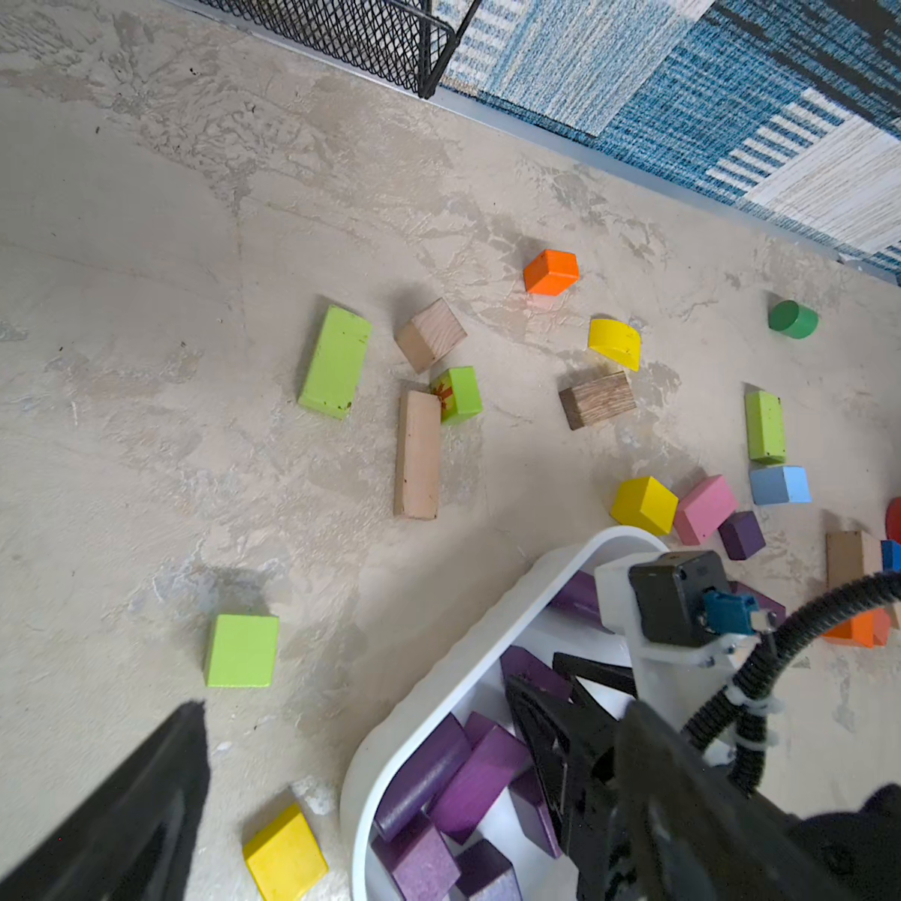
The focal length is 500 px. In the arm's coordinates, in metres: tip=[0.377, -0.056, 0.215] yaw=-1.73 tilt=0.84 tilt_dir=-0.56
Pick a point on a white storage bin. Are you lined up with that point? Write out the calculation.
White storage bin: pixel (462, 686)
Spot straight below the gripper: (279, 646)
Offset right in the image ~ 0.081 m
Offset up in the image ~ -0.017 m
Image right, in the arm's axes = (cos(yaw), sin(yaw)) = (cos(-1.73), sin(-1.73)) = (-0.159, -0.987)
Image up, in the arm's axes = (-sin(yaw), cos(yaw)) = (0.987, -0.159)
Move = offset right * image right + offset up * image up = 0.081 * (-0.159, -0.987) + (-0.017) * (0.987, -0.159) = (-0.030, -0.077) m
Target = tip + move = (0.377, -0.056) + (-0.030, -0.077) = (0.347, -0.133) m
Distance to move = sqrt((-0.030)**2 + (-0.077)**2) = 0.083 m
Lined up (within 0.02 m)? 0.083 >= 0.02, so no
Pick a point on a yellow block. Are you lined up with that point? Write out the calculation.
Yellow block: pixel (647, 504)
Spot straight below the gripper: (279, 646)
Offset right in the image ~ 0.247 m
Offset up in the image ~ 0.078 m
Image right, in the arm's axes = (cos(yaw), sin(yaw)) = (cos(-1.73), sin(-1.73)) = (-0.159, -0.987)
Image up, in the arm's axes = (-sin(yaw), cos(yaw)) = (0.987, -0.159)
Move = offset right * image right + offset up * image up = 0.247 * (-0.159, -0.987) + 0.078 * (0.987, -0.159) = (0.038, -0.256) m
Target = tip + move = (0.377, -0.056) + (0.038, -0.256) = (0.415, -0.312) m
Distance to move = sqrt(0.038**2 + (-0.256)**2) = 0.259 m
Lined up (within 0.02 m)? 0.259 >= 0.02, so no
